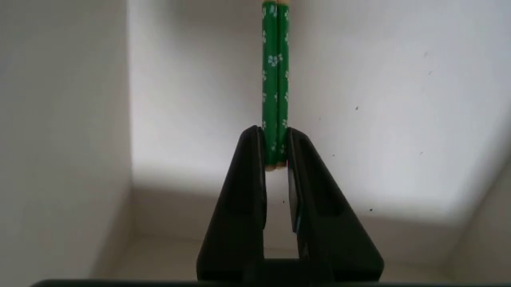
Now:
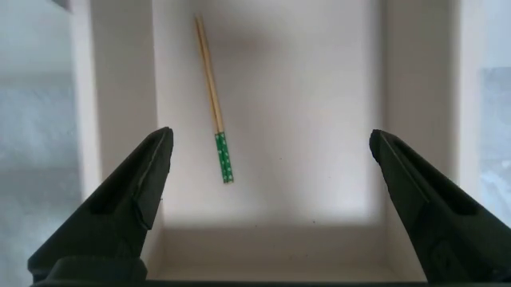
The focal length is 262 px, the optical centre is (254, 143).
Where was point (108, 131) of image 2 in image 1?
out of view
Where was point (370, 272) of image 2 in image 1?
[419, 276]
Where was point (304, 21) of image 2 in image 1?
out of view
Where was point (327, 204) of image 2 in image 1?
[399, 188]
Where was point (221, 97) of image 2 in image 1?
out of view
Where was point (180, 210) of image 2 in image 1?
[163, 160]
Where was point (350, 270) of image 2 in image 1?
[394, 270]
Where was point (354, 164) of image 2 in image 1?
[467, 139]
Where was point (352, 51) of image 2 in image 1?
out of view
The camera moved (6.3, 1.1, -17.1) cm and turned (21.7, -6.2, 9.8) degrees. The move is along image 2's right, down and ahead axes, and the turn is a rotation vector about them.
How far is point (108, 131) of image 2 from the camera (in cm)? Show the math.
Match in image 1: out of view, so can't triangulate
Depth by eye ≈ 28.5 cm
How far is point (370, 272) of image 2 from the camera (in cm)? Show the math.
Match in image 1: (419, 276)
Lens distortion: small
Without the rotation = (419, 276) rotated by (-21.7, 6.2, -9.8) degrees = (570, 412)
Parallax in x = 570 - 370 = 200 px
Pixels from centre = 570 - 254 = 316 px
Depth = (focal length · move right - pixels from centre · move ahead) / parallax = (262 · 6.3 - 316 · (-17.1)) / 200 = (1650.6 - (-5403.6)) / 200 = 7054.2 / 200 = 35.3 cm
